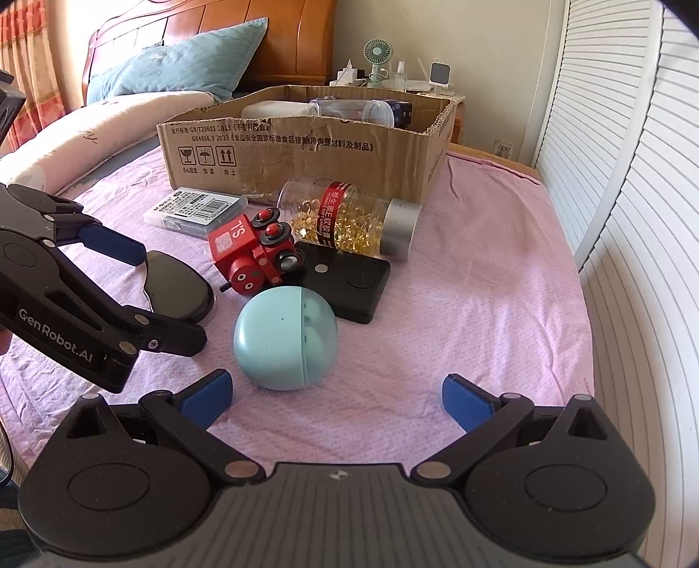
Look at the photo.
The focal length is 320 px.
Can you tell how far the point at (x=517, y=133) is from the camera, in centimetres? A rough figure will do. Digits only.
105
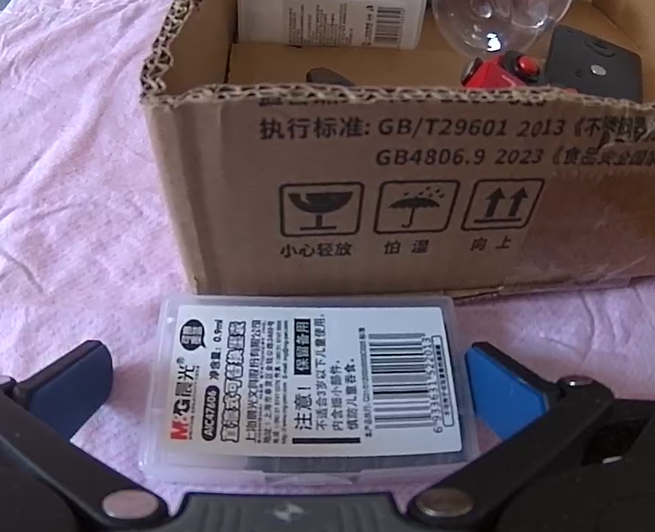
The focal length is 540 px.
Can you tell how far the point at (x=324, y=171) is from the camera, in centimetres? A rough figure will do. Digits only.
12
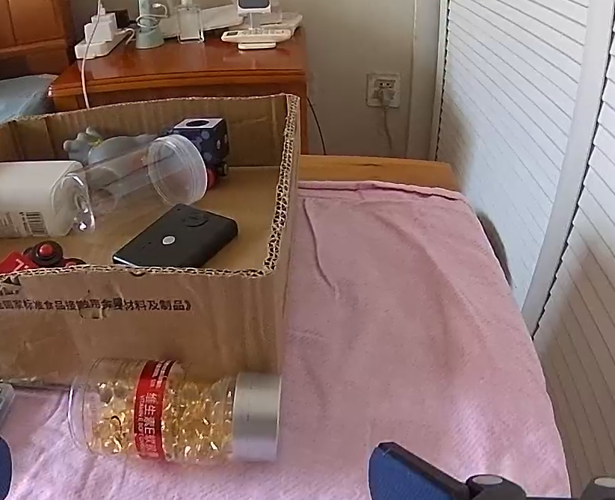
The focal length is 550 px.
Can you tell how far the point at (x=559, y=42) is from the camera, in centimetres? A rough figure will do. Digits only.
66
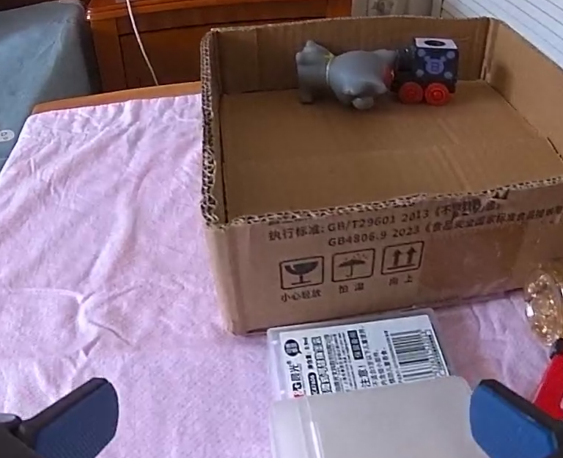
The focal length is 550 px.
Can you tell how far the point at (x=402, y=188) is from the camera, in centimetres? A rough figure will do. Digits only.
34
